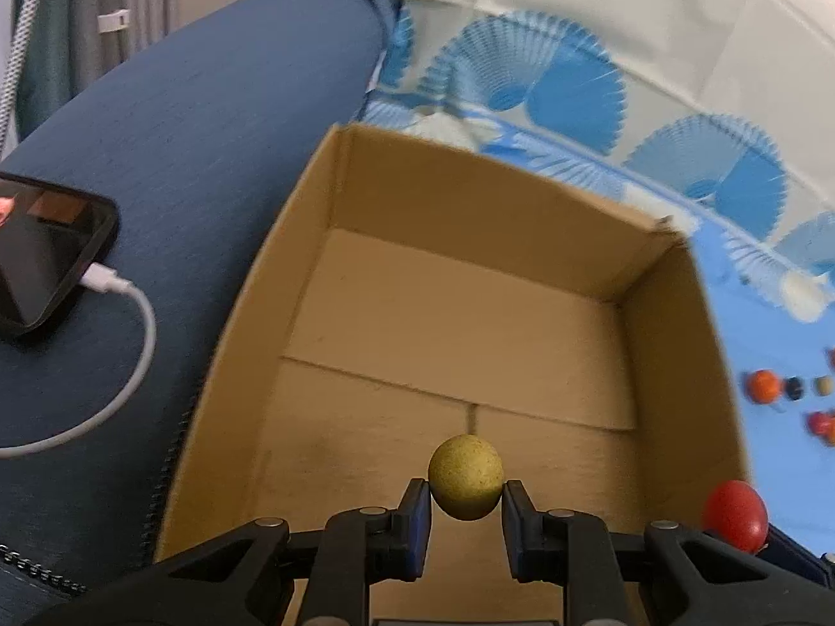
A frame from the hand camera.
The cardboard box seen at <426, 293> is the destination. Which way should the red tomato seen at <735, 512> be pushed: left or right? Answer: Left.
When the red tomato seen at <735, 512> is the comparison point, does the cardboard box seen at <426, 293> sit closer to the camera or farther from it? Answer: Farther.
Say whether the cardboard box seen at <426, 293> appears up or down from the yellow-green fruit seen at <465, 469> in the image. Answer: Up.
